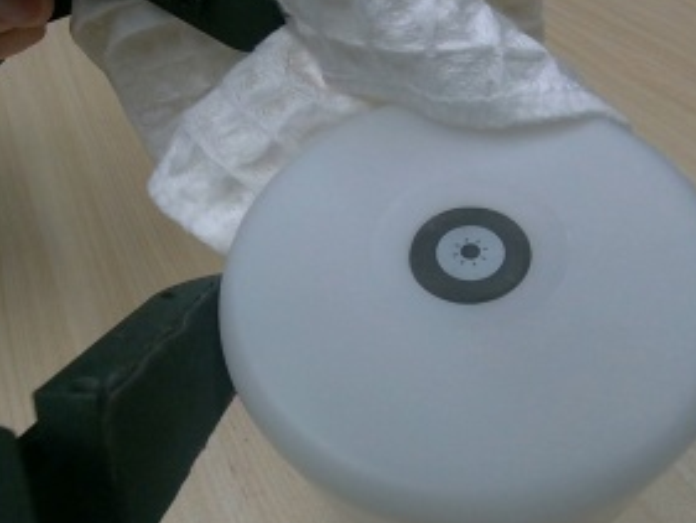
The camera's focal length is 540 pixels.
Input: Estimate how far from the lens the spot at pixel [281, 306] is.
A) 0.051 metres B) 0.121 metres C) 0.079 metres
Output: C
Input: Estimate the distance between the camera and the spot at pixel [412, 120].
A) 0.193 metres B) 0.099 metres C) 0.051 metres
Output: B
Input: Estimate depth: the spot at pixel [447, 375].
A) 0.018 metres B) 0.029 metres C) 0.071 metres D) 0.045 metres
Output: C
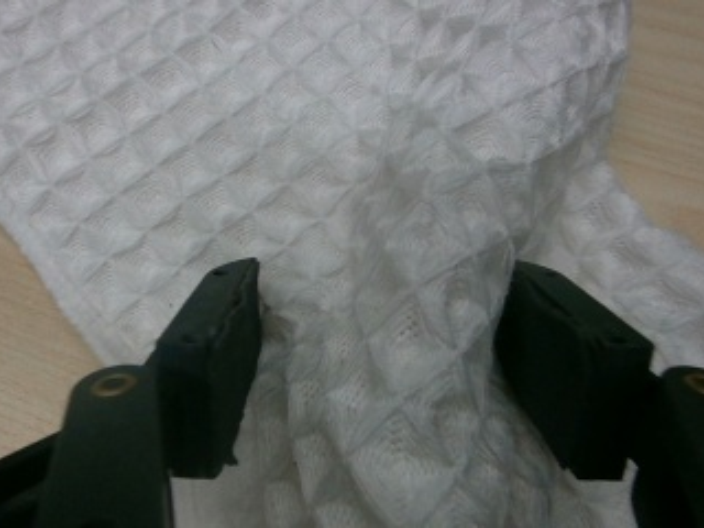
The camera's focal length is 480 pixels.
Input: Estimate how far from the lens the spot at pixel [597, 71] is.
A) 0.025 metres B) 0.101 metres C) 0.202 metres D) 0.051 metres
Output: B
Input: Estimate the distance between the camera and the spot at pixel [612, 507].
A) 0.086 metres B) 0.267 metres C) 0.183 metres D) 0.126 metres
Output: A
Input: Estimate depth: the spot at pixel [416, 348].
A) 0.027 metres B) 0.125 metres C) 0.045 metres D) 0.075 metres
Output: D
